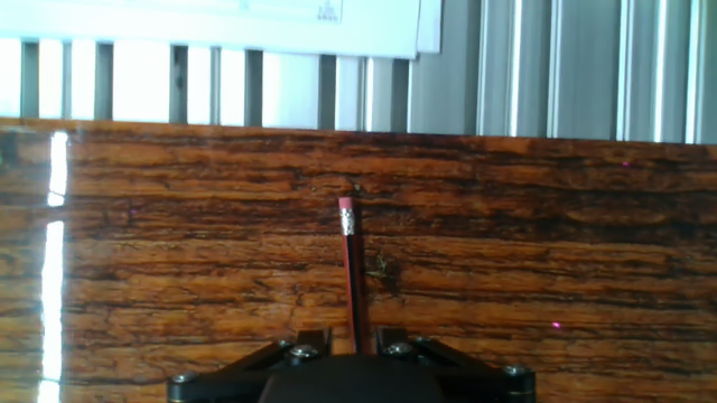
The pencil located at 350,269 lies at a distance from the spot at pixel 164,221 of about 0.103 m.
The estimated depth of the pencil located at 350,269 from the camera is 0.274 m.
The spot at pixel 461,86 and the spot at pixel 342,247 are 0.109 m apart.
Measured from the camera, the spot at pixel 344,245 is 0.274 m away.
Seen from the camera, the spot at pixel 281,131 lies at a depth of 0.272 m.
